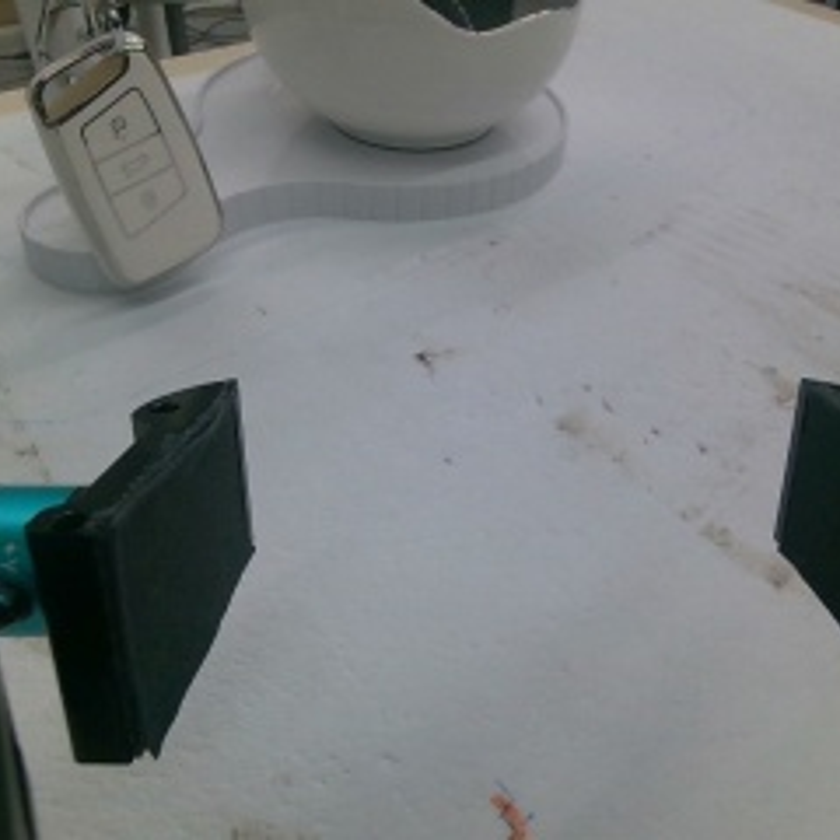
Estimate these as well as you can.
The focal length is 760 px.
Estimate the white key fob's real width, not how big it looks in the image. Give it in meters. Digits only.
0.042
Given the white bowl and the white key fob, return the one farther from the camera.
white bowl
